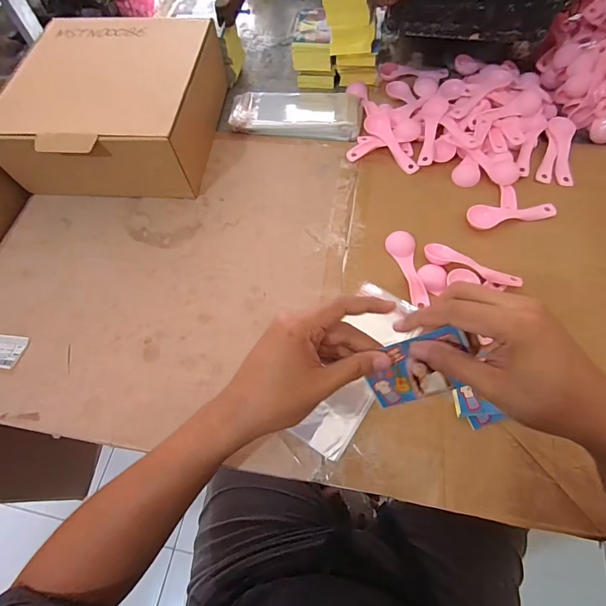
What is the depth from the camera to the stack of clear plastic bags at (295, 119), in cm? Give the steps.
Edge pixels: (229, 117), (362, 117)
Actual size across the view ≈ 20.6 cm
Size in pixels = 362 − 229 = 133 px
Focal length ≈ 370 px
Depth = focal length × actual size / size in pixels = 370 × 20.6 / 133 = 57.3 cm
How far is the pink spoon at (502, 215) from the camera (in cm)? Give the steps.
Edge pixels: (466, 216), (556, 214)
Actual size across the view ≈ 11.3 cm
Size in pixels = √((556 − 466)² + (216 − 214)²) = 90 px
Depth = focal length × actual size / size in pixels = 370 × 11.3 / 90 = 46.5 cm
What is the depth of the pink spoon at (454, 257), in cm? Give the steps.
Edge pixels: (423, 249), (522, 284)
Actual size across the view ≈ 12.4 cm
Size in pixels = √((522 − 423)² + (284 − 249)²) = 105 px
Depth = focal length × actual size / size in pixels = 370 × 12.4 / 105 = 43.7 cm
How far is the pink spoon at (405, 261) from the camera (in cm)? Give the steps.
Edge pixels: (396, 230), (415, 306)
Actual size across the view ≈ 9.3 cm
Size in pixels = √((415 − 396)² + (306 − 230)²) = 78 px
Depth = focal length × actual size / size in pixels = 370 × 9.3 / 78 = 44.1 cm
